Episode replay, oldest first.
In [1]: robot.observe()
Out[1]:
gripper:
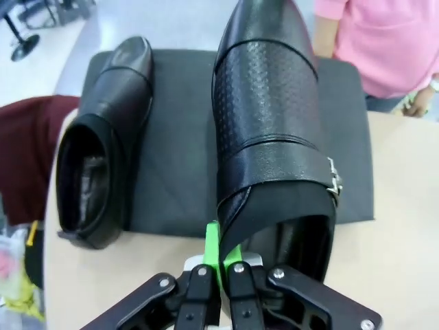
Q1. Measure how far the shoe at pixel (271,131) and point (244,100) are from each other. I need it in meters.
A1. 0.025 meters.

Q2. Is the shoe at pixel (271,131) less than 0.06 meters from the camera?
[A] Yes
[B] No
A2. [B] No

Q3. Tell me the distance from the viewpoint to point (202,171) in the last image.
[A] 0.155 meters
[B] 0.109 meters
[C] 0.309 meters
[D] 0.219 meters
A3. [C] 0.309 meters

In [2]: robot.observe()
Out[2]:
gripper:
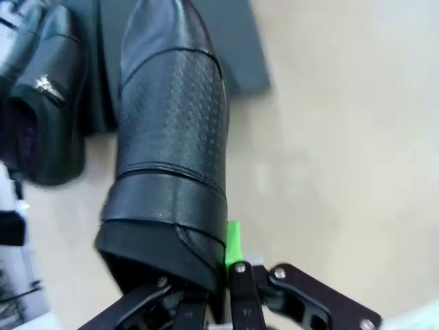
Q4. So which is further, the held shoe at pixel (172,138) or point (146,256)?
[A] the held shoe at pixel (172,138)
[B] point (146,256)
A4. [A] the held shoe at pixel (172,138)

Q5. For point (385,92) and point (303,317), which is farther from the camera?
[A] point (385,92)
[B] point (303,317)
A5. [A] point (385,92)

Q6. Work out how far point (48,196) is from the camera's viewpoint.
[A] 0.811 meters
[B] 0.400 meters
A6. [B] 0.400 meters

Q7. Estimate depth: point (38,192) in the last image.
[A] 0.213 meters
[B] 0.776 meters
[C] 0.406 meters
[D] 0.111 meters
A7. [C] 0.406 meters

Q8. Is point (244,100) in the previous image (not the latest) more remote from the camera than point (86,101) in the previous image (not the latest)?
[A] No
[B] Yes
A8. [A] No

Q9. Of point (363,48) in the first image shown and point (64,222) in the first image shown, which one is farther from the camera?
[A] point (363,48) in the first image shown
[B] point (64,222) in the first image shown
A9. [A] point (363,48) in the first image shown

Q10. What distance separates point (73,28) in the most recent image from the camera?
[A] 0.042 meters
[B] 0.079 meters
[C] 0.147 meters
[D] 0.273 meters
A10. [D] 0.273 meters

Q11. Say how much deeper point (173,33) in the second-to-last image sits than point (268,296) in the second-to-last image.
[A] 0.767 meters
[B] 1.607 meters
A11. [B] 1.607 meters

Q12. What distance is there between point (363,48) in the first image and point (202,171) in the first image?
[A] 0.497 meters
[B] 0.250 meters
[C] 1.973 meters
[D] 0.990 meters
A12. [A] 0.497 meters

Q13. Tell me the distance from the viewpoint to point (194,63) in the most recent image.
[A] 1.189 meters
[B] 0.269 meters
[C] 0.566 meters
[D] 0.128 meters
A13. [D] 0.128 meters

